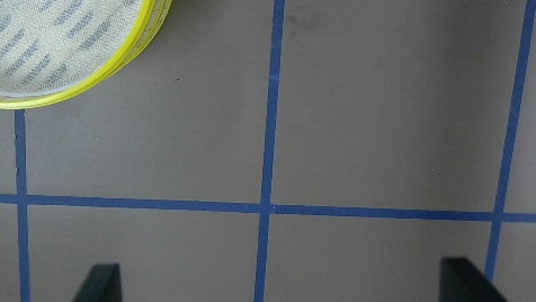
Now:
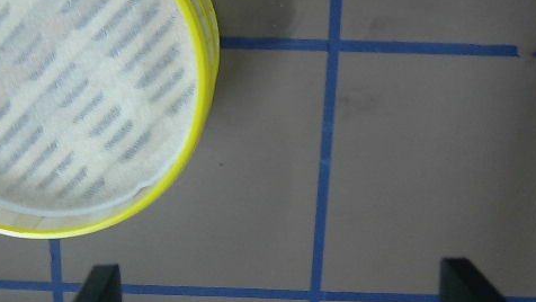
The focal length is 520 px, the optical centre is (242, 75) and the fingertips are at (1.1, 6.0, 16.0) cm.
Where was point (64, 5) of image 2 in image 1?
out of view
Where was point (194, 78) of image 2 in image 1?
out of view
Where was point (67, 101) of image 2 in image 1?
out of view
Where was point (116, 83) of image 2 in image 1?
out of view
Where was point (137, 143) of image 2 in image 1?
[97, 32]
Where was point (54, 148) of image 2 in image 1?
[21, 35]
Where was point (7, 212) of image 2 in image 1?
out of view
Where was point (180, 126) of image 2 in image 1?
[135, 16]
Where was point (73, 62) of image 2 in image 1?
out of view
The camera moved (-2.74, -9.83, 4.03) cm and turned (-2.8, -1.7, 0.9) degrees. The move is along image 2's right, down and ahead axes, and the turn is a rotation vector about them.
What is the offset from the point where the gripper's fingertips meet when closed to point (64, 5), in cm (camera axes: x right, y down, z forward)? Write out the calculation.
Same point in image 1: out of view, so can't triangulate
Estimated depth ≈ 34.3 cm
Right of the camera = (x - centre x) × depth / focal length = (64 - 242) × 34.3 / 520 = -11.7 cm
Down from the camera = (y - centre y) × depth / focal length = (5 - 75) × 34.3 / 520 = -4.6 cm
From the fingertips = (right, down, depth) - fingertips = (-11.7, -4.6, 34.3) - (1.1, 6.0, 16.0) = (-12.8, -10.6, 18.3) cm
Between the fingers? no
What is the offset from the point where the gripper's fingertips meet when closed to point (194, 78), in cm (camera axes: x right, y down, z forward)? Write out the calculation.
Same point in image 1: out of view, so can't triangulate
Estimated depth ≈ 34.9 cm
Right of the camera = (x - centre x) × depth / focal length = (194 - 242) × 34.9 / 520 = -3.2 cm
Down from the camera = (y - centre y) × depth / focal length = (78 - 75) × 34.9 / 520 = 0.2 cm
From the fingertips = (right, down, depth) - fingertips = (-3.2, 0.2, 34.9) - (1.1, 6.0, 16.0) = (-4.3, -5.8, 18.9) cm
Between the fingers? no
